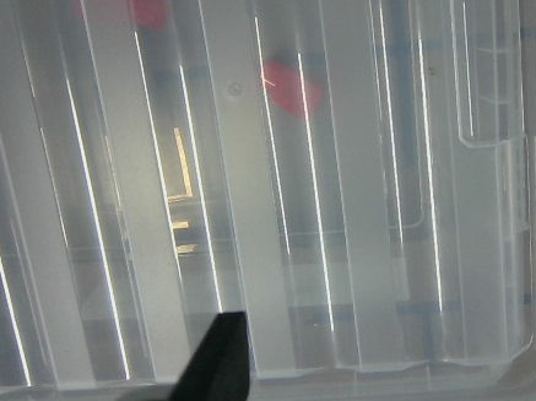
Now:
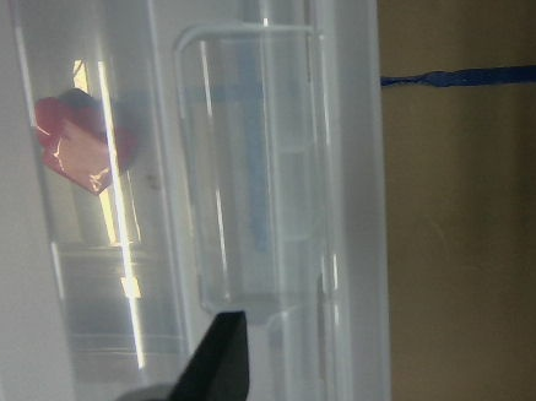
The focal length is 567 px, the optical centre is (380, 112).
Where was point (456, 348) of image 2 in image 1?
out of view
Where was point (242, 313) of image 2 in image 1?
on the gripper
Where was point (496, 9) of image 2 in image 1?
out of view
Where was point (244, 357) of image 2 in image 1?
on the gripper
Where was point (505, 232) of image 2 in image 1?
out of view
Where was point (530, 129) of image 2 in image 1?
out of view
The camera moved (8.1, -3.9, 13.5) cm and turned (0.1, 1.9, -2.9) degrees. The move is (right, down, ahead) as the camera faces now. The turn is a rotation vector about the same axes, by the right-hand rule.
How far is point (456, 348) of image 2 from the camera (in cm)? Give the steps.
Same point in image 1: out of view, so can't triangulate
Depth ≈ 37.5 cm
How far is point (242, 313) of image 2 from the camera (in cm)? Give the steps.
Same point in image 1: it moves with the camera, so can't triangulate
Depth ≈ 14.5 cm
